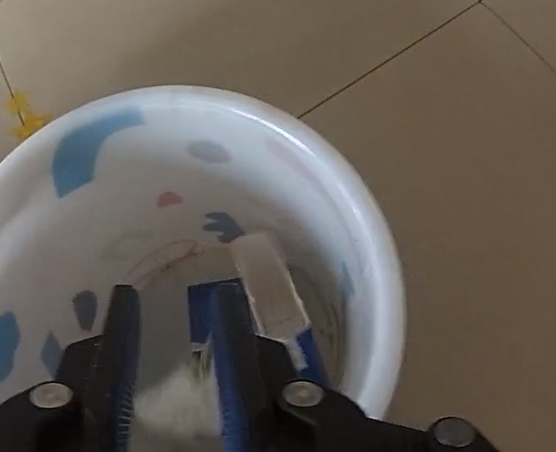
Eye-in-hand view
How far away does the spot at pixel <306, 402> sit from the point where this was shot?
82mm.
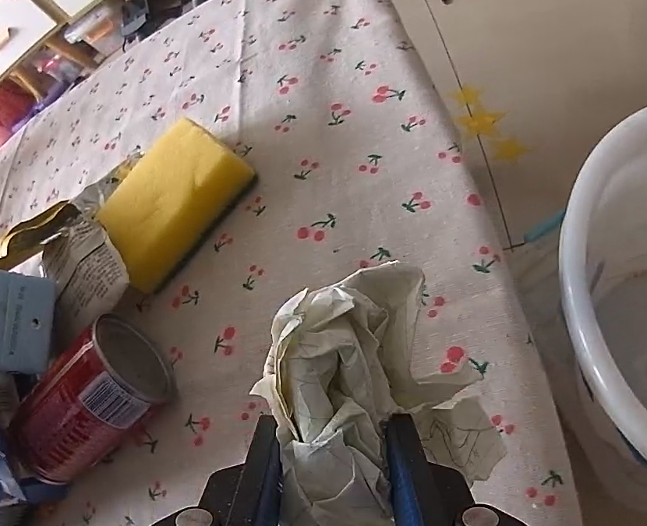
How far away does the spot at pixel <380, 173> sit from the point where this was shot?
230mm.
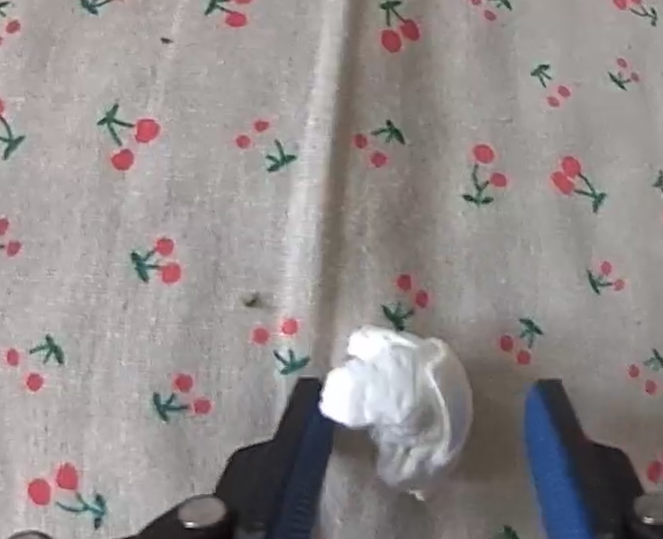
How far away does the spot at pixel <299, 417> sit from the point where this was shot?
107mm.
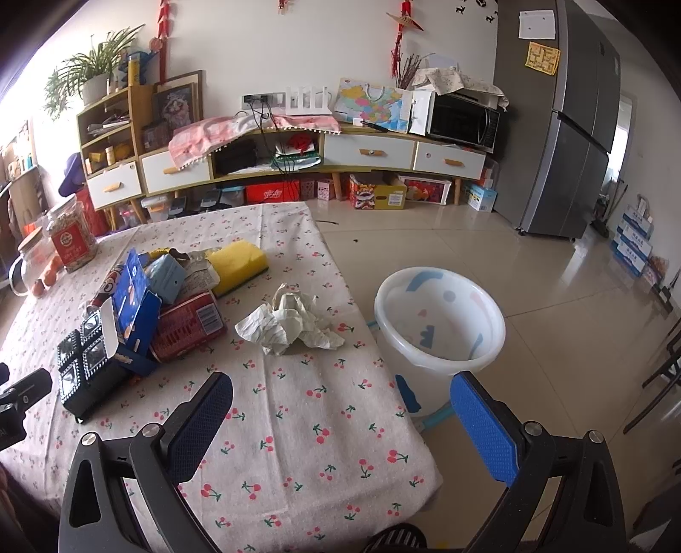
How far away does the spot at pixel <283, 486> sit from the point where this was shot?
161mm.
